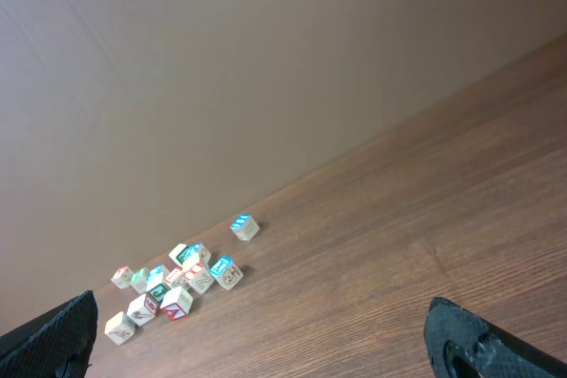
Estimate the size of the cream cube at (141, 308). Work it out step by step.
Real size ≈ 4.0 cm
Opposite edges: (133, 300), (151, 318)
Apparent size = √((151 - 133)² + (318 - 300)²) = 25 px
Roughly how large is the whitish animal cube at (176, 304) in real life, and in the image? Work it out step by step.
Real size ≈ 3.9 cm
Opposite edges: (167, 313), (188, 293)
Apparent size = √((188 - 167)² + (313 - 293)²) = 29 px
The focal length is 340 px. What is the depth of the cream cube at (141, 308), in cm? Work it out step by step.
Depth = focal length · real size / apparent size = 340 · 4.0 / 25 = 54.4 cm
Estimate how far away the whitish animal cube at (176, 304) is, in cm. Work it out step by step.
Depth = focal length · real size / apparent size = 340 · 3.9 / 29 = 45.7 cm
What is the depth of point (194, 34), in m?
0.53
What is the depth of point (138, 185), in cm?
65.3
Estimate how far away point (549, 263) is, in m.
0.25
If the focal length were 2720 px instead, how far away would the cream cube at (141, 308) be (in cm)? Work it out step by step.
Depth = focal length · real size / apparent size = 2720 · 4.0 / 25 = 435.2 cm
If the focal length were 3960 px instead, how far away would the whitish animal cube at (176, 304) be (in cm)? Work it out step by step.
Depth = focal length · real size / apparent size = 3960 · 3.9 / 29 = 532.6 cm
